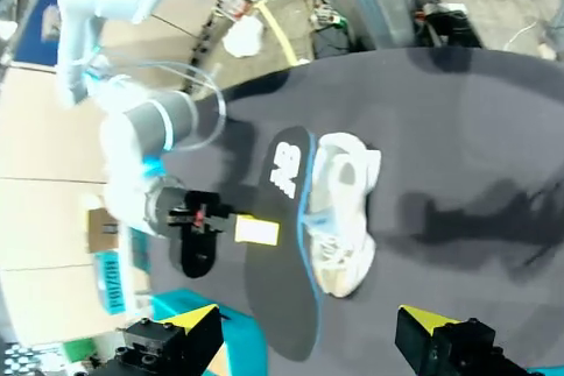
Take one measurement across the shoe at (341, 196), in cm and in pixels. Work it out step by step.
Actual size ≈ 27.7 cm
Edge pixels: (335, 296), (346, 133)
Size in pixels = √((346 − 335)² + (296 − 133)²) = 163 px
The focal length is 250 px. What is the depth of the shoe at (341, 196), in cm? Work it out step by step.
Distance = focal length × actual size ÷ size in pixels = 250 × 27.7 ÷ 163 = 42.5 cm
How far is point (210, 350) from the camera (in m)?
0.092
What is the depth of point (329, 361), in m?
0.488
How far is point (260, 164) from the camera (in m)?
0.576
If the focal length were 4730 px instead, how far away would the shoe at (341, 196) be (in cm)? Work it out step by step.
Distance = focal length × actual size ÷ size in pixels = 4730 × 27.7 ÷ 163 = 803.8 cm
